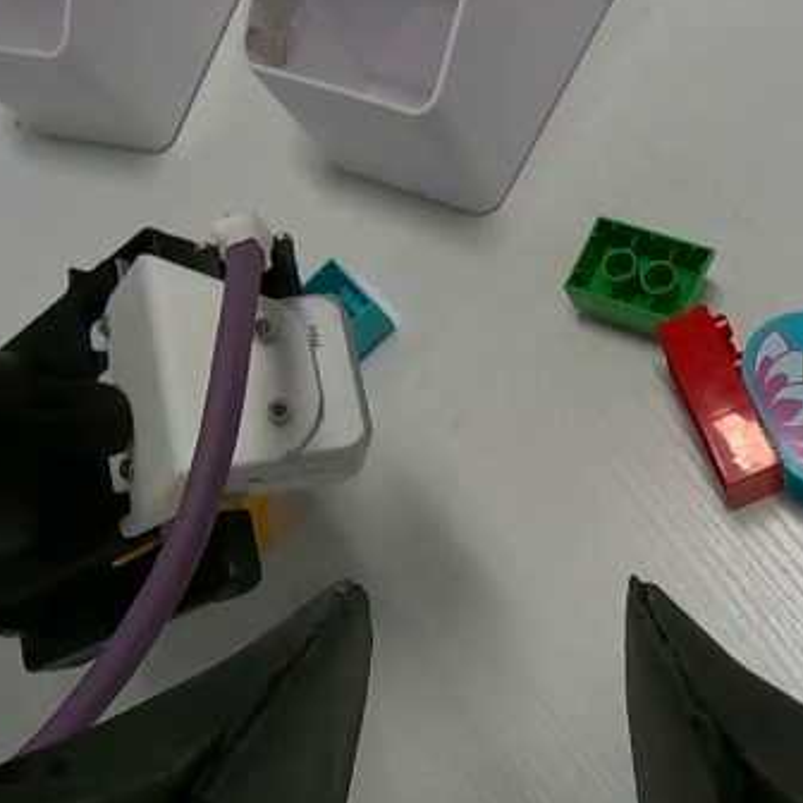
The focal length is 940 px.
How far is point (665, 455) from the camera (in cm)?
34.3
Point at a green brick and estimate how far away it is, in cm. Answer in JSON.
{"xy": [641, 271], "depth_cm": 34.2}
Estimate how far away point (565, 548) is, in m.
0.344
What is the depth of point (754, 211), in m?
0.359
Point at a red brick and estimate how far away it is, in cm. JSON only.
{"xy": [718, 402], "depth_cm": 31.0}
